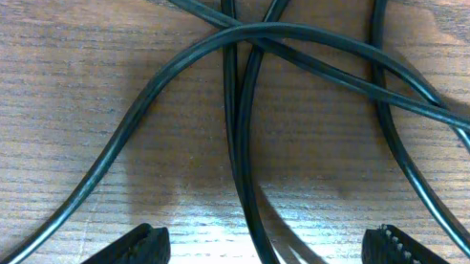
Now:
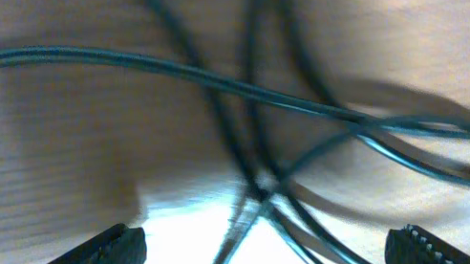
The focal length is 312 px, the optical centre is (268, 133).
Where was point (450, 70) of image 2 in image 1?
out of view
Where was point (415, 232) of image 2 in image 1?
on the gripper
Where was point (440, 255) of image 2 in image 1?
on the gripper
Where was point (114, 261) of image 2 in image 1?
on the gripper
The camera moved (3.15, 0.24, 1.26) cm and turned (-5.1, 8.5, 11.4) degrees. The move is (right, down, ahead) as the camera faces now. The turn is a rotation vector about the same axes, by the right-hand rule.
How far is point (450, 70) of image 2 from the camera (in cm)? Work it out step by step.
Same point in image 1: out of view, so can't triangulate
Depth by eye ≈ 12.8 cm
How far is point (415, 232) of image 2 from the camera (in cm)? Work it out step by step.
Same point in image 1: it moves with the camera, so can't triangulate
Depth by eye ≈ 9.0 cm
